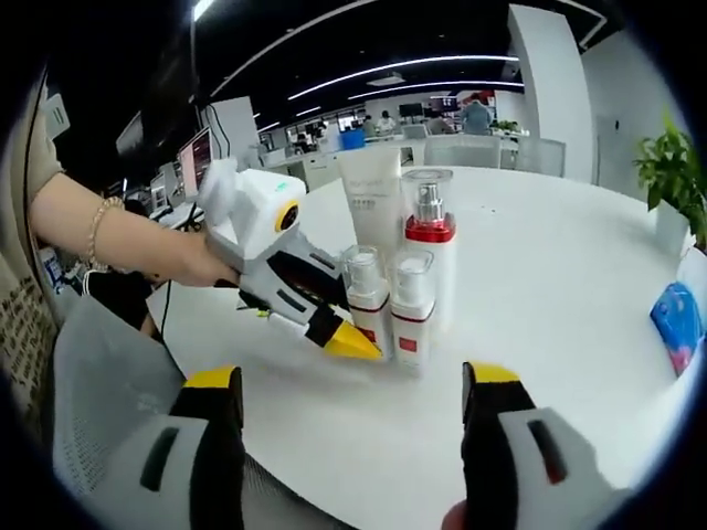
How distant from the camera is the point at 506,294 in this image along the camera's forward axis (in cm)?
24.9

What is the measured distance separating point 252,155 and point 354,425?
413.7 cm

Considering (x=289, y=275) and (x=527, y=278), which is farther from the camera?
(x=527, y=278)

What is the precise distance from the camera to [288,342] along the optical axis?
0.26m

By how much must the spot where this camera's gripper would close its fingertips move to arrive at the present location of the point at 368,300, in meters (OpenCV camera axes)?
(0.001, -0.029, 0.039)

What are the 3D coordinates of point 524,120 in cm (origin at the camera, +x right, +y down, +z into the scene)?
(365.7, -304.4, 318.0)

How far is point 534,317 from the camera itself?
20.5 centimetres

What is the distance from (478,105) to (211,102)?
16.254ft

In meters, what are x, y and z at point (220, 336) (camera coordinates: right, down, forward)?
(-0.192, 0.105, 0.291)

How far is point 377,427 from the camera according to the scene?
158 mm

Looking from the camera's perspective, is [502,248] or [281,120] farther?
[281,120]

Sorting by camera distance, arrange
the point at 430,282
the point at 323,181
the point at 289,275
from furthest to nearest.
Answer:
1. the point at 323,181
2. the point at 289,275
3. the point at 430,282

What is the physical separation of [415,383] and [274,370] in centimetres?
15.1

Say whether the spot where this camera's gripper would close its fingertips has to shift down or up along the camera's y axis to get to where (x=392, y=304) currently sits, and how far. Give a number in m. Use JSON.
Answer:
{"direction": "up", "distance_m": 0.028}

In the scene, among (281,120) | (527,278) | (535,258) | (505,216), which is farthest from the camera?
(281,120)

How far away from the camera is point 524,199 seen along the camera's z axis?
49.5 cm

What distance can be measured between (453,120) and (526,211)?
444.3 cm

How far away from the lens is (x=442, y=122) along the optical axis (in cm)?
332.0

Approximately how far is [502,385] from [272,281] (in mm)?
169

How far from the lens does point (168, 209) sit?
114.6cm

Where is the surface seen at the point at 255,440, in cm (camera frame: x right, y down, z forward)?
(-8.9, 16.4, 15.7)

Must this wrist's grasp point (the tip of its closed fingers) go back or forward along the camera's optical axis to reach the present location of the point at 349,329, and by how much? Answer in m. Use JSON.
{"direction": "forward", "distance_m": 0.055}

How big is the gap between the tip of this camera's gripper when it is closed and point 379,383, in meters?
0.09

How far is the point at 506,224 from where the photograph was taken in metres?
0.40

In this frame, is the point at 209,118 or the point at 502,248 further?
the point at 209,118

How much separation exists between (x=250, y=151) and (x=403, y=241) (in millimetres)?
4108

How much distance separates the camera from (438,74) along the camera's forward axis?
11.606 feet
